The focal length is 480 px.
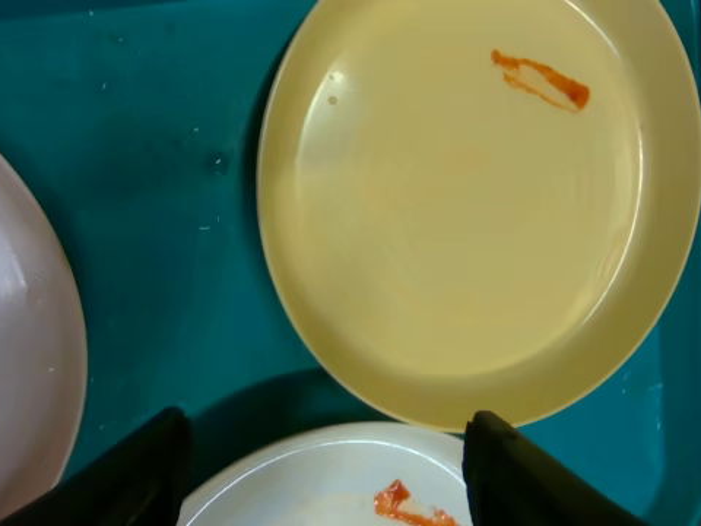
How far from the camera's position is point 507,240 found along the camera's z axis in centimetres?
20.3

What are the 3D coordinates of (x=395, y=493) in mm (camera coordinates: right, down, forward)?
(18, 96, 198)

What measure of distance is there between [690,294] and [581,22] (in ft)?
0.45

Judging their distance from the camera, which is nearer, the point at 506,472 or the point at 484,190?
the point at 506,472

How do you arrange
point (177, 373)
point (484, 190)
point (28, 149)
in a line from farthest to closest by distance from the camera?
point (484, 190) → point (177, 373) → point (28, 149)

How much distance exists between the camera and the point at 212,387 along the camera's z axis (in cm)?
17.3

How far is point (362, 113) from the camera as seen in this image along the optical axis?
0.17 m

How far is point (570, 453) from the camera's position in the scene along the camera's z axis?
23.3cm

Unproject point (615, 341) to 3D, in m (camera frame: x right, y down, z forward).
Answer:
(0.115, 0.034, 0.211)

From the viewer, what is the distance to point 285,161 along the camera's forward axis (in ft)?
0.55

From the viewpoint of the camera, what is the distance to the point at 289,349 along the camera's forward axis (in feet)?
0.59

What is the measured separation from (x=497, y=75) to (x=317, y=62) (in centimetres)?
7.4

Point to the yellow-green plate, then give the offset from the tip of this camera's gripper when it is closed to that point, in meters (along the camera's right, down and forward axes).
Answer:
[473,219], offset (0.056, -0.052, 0.101)

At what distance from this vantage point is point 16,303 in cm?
14.3

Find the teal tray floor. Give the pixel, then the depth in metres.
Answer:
[154, 146], 0.155 metres

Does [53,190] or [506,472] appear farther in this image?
[53,190]

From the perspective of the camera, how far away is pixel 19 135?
14.2 centimetres

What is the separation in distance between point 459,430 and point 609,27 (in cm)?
17.4

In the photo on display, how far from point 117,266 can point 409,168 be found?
11.2cm
